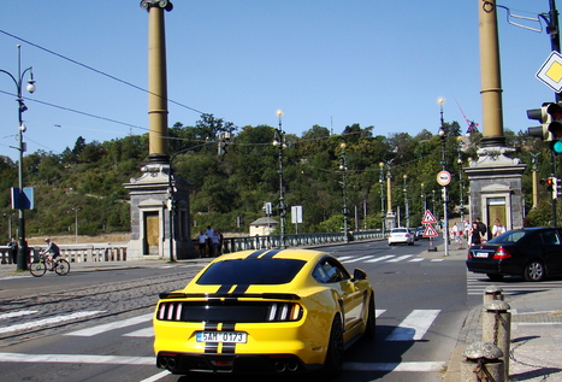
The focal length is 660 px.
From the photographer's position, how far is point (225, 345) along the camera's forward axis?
6.41 m

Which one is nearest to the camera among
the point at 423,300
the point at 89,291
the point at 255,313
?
the point at 255,313

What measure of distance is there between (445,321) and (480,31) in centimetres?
2912

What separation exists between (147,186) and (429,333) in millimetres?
31496

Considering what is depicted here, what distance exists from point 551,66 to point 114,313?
30.3ft

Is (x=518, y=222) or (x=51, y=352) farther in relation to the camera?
(x=518, y=222)

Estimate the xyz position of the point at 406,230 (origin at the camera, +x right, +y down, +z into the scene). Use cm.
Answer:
(1007, 320, 5333)

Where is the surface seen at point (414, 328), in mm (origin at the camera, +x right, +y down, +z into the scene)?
(2145, 2204, 10604)

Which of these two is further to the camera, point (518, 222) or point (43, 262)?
point (518, 222)

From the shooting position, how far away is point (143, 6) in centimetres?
4169

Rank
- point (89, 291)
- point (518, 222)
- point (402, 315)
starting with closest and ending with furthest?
point (402, 315) → point (89, 291) → point (518, 222)

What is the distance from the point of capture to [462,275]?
2093 centimetres

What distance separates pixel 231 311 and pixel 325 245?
165ft

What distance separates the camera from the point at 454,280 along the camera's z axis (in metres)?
19.3

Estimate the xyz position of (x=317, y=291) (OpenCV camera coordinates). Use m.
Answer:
(0.39, 1.07, 7.07)

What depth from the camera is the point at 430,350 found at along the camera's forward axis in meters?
8.75

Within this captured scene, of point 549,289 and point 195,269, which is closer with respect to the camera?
point 549,289

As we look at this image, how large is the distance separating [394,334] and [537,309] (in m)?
3.34

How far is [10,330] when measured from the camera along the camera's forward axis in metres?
11.4

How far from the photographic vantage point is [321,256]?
27.2ft

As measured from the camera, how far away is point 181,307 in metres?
6.84

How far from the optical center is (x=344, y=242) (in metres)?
61.9

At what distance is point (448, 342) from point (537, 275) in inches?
386
